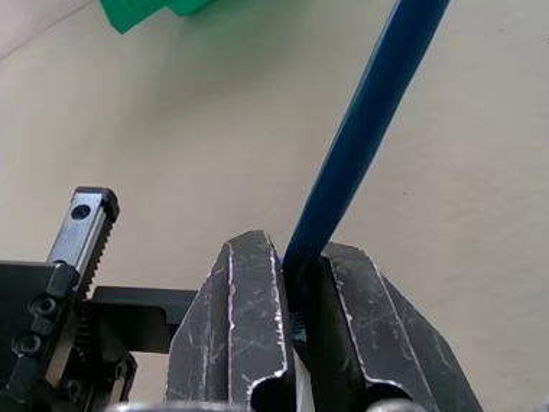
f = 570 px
real distance the spot at pixel (142, 84) to the spot at pixel (253, 314) ... 10 in
foreground pick, the spot at pixel (44, 18) vs the spot at pixel (198, 219) ... The spot at pixel (198, 219)
the spot at pixel (380, 318) depth (from camera) ... 3 in
range the spot at pixel (217, 28) to the spot at pixel (380, 318) ... 9 in
the spot at pixel (44, 18) distance from the spot at pixel (126, 61) ... 7 in
camera depth of the spot at pixel (217, 28) ... 11 in
estimated depth of the spot at pixel (253, 314) ... 3 in
camera range to the spot at pixel (142, 84) ... 12 in
